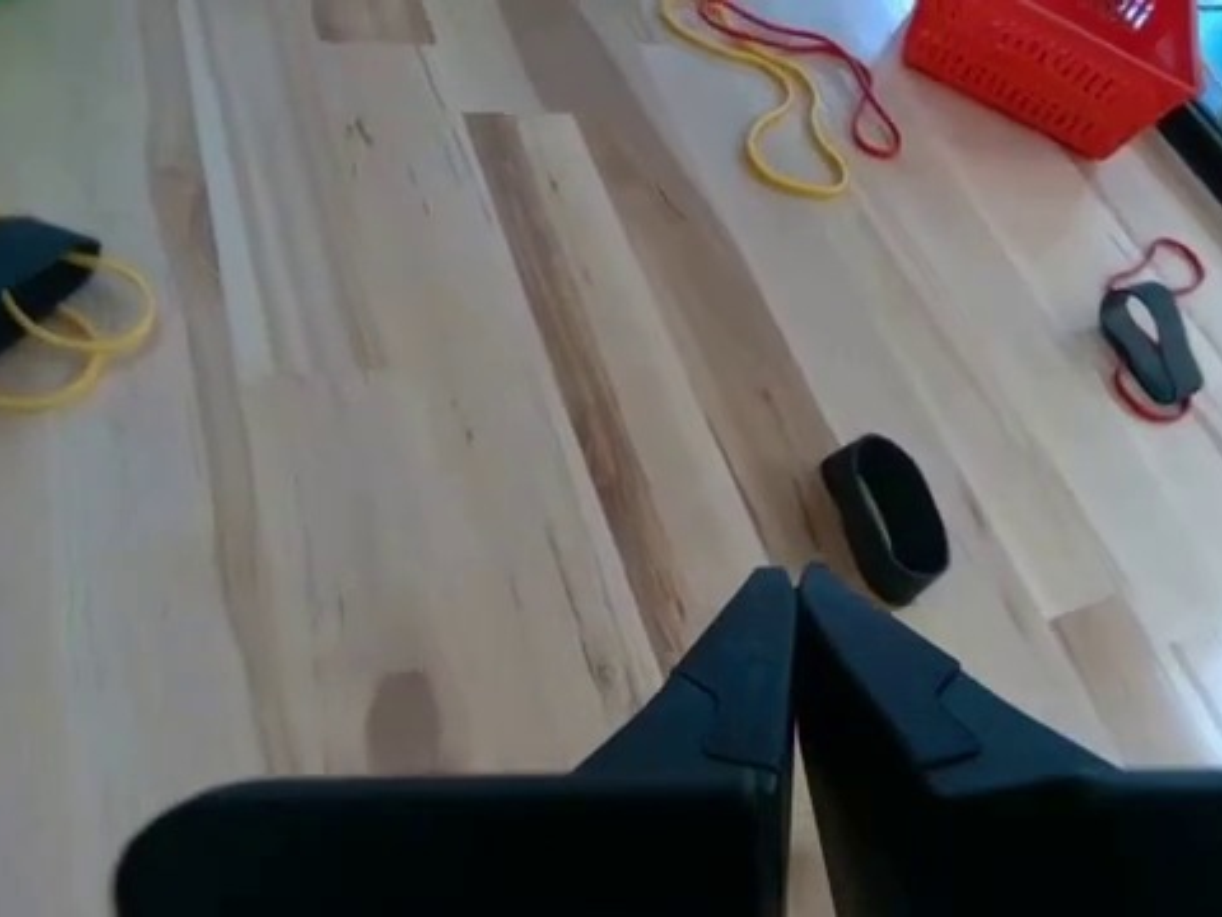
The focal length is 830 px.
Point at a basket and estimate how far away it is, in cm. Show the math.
Position in the image: (1078, 64)
Edge pixels: (935, 78), (1200, 78)
Span in the image = 1200 − 935 = 265 px
Real span ≈ 12.8 cm
Depth = focal length × real span / span in the image = 830 × 12.8 / 265 = 40.1 cm
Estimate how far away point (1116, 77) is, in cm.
40.0
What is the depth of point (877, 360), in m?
0.312
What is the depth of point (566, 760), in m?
0.203
